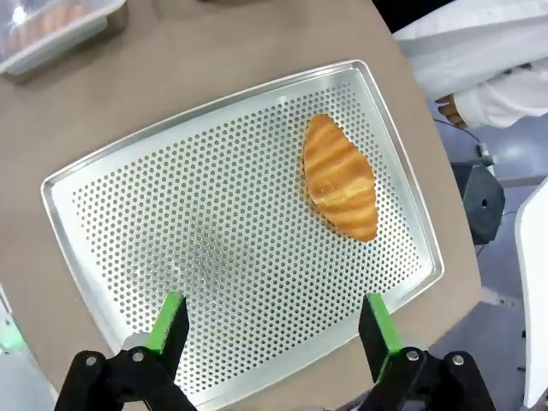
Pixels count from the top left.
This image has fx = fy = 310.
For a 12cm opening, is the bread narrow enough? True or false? True.
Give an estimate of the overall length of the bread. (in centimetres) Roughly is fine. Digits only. 12
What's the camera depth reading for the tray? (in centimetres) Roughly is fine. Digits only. 30
